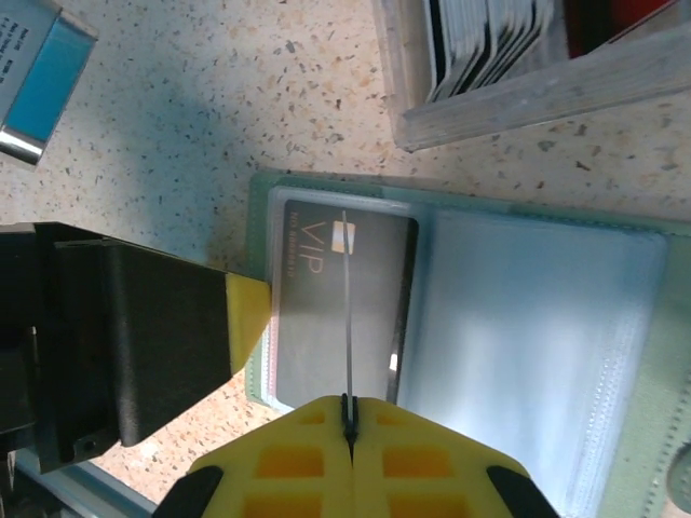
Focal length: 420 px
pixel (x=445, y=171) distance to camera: 0.14 m
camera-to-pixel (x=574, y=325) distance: 0.13 m
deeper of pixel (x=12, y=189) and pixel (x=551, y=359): pixel (x=12, y=189)
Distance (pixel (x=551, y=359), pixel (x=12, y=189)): 0.31 m
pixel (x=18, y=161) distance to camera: 0.12 m
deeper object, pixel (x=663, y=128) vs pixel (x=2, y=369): pixel (x=663, y=128)
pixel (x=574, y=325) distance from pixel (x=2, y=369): 0.15 m
